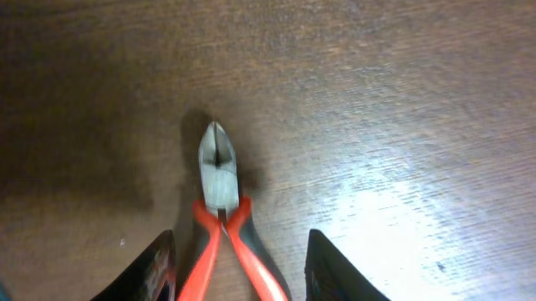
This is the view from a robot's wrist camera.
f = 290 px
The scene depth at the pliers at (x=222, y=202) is one hundred three millimetres.
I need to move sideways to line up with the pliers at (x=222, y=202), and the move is eight millimetres to the left.
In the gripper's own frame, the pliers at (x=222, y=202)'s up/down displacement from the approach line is eight millimetres up.
